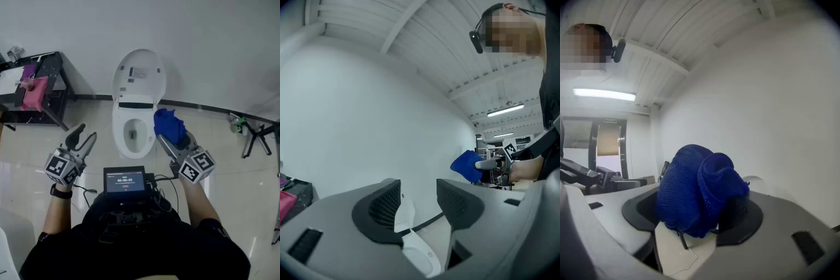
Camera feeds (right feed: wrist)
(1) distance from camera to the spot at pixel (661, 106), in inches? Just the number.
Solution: 78.1
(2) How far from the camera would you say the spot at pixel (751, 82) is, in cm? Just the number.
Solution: 70.0
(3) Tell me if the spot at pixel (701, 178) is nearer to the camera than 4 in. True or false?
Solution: True.
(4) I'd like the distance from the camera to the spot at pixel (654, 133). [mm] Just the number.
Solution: 1806
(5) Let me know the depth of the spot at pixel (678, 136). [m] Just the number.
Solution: 1.401
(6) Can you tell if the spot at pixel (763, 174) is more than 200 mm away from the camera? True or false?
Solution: True.
